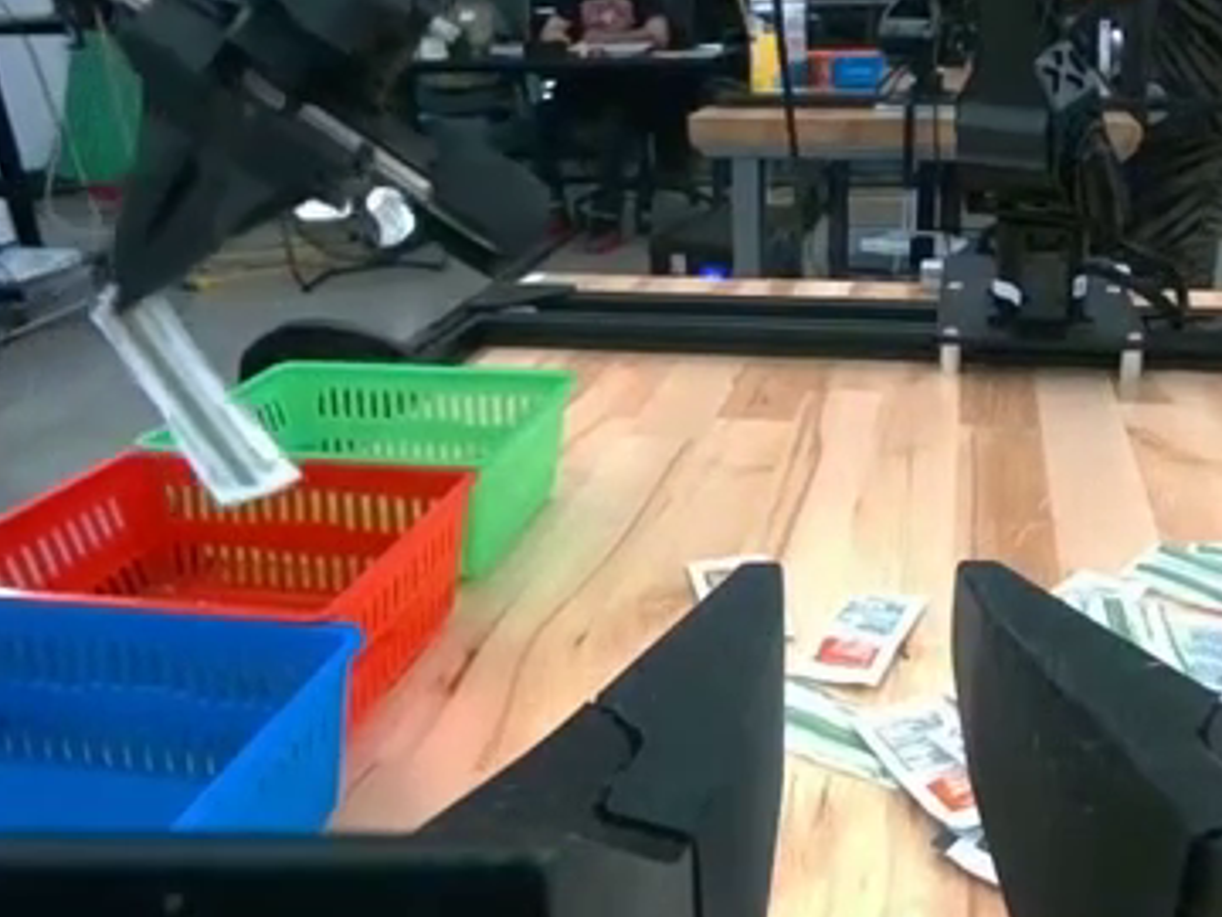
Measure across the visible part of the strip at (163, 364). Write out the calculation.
Actual size ≈ 8.0 cm
Opposite edges: (103, 287), (265, 496)
Apparent size = √((265 - 103)² + (496 - 287)²) = 264 px
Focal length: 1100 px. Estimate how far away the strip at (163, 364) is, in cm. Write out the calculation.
Distance = focal length · actual size / apparent size = 1100 · 8.0 / 264 = 33.3 cm
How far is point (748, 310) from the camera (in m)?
0.76
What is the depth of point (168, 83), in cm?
31.6
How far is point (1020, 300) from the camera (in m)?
0.68
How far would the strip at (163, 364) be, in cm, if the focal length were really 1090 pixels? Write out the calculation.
Distance = focal length · actual size / apparent size = 1090 · 8.0 / 264 = 33.0 cm
